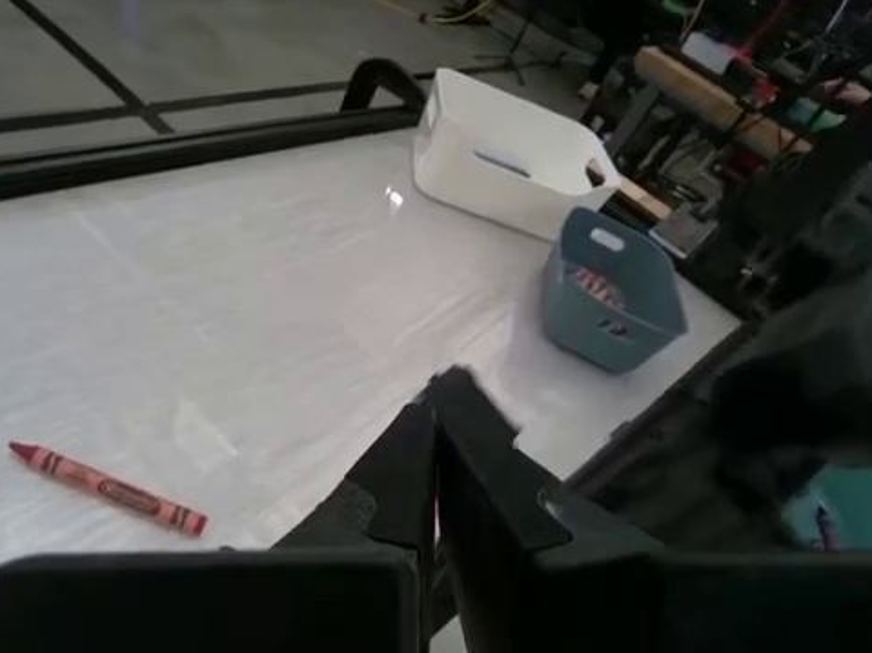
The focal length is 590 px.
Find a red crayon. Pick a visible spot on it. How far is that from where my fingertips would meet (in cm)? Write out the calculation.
Where the fingertips would meet: at (433, 433), depth ≈ 11.0 cm
Red crayon: at (111, 488), depth ≈ 26.7 cm
Ahead = object depth - fingertip depth = 26.7 - 11.0 = 15.7 cm
Right of the fingertips ≈ -13.1 cm
Down from the fingertips ≈ 5.3 cm
Total distance = √(ahead² + right² + down²) = √(15.7² + (-13.1)² + 5.3²) = 21.1 cm
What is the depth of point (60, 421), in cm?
28.7
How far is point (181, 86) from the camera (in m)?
2.105
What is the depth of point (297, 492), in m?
0.307
